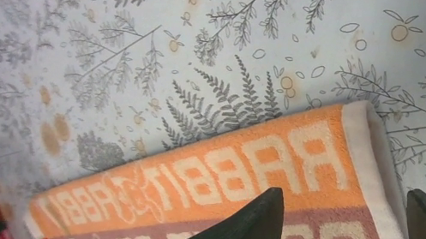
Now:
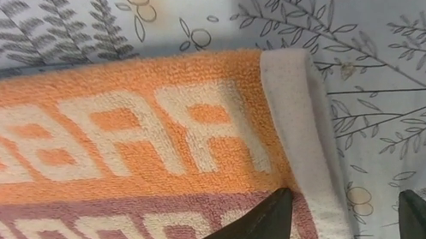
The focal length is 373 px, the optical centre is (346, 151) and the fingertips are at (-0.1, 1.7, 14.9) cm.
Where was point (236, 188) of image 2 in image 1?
[328, 204]
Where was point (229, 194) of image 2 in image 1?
[325, 209]
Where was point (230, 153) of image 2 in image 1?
[325, 176]
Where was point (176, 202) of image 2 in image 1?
[294, 216]
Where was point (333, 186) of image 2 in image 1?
[387, 197]
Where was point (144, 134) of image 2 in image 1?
[281, 164]
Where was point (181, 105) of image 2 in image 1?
[300, 142]
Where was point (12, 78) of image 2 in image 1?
[224, 133]
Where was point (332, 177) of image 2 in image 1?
[385, 189]
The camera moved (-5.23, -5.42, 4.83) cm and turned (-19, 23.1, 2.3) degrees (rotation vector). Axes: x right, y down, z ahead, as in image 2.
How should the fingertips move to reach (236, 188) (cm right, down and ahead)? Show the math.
Match in image 1: (328, 204)
Lens distortion: small
Without the rotation = (328, 204) rotated by (19, -23.1, -2.3) degrees = (163, 80)
Shift in y = 80 − 188 = -108 px
Pixels from centre = 80 − 151 = -71 px
Depth = (focal length × move down − pixels from centre × move ahead) ÷ shift = (373 × (-5.42) − (-71) × 4.83) ÷ (-108) = (-2021.66 − (-342.93)) ÷ (-108) = -1678.73 ÷ (-108) = 15.5 cm
Right of the camera = (x − centre x) × depth ÷ focal length = (236 − 346) × 15.5 ÷ 373 = -4.6 cm
Down from the camera = (y − centre y) × depth ÷ focal length = (188 − 151) × 15.5 ÷ 373 = 1.5 cm
From the fingertips = (right, down, depth) − fingertips = (-4.6, 1.5, 15.5) − (-0.1, 1.7, 14.9) = (-4.5, -0.2, 0.6) cm
Is that point where the fingertips would close? maybe
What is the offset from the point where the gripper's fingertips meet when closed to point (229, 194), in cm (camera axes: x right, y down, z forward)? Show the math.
Match in image 1: (325, 209)
Lens distortion: small
Without the rotation = (325, 209) rotated by (19, -23.1, -2.3) degrees = (160, 86)
Shift in y = 86 − 194 = -108 px
Pixels from centre = 86 − 151 = -65 px
Depth = (focal length × move down − pixels from centre × move ahead) ÷ shift = (373 × (-5.42) − (-65) × 4.83) ÷ (-108) = (-2021.66 − (-313.95)) ÷ (-108) = -1707.71 ÷ (-108) = 15.8 cm
Right of the camera = (x − centre x) × depth ÷ focal length = (229 − 346) × 15.8 ÷ 373 = -5.0 cm
Down from the camera = (y − centre y) × depth ÷ focal length = (194 − 151) × 15.8 ÷ 373 = 1.8 cm
From the fingertips = (right, down, depth) − fingertips = (-5.0, 1.8, 15.8) − (-0.1, 1.7, 14.9) = (-4.9, 0.1, 0.9) cm
Is that point where the fingertips would close? maybe
